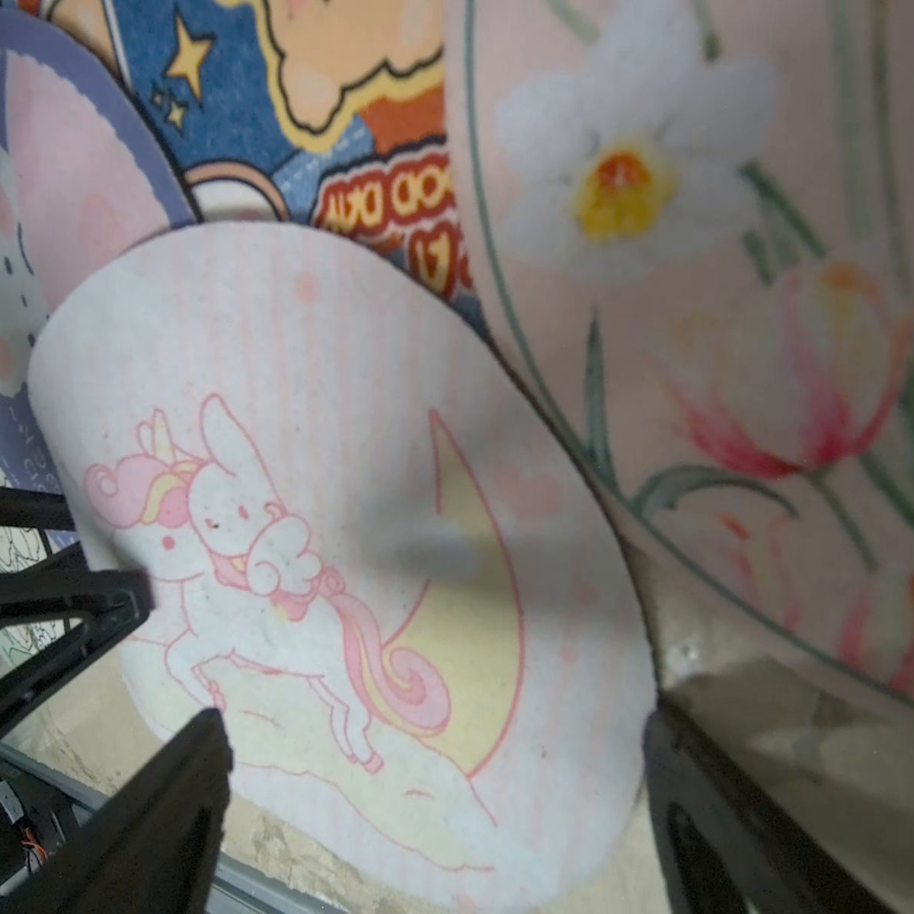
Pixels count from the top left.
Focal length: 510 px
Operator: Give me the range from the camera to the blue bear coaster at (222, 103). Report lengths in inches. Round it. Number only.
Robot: 4
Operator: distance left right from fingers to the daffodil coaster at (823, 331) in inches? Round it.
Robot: right: 2
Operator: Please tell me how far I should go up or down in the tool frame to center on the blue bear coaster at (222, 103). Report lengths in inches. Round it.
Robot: up: 4
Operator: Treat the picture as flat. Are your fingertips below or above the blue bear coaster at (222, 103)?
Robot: below
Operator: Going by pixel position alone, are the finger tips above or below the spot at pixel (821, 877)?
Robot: above
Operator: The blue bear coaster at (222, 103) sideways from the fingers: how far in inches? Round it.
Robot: left: 2
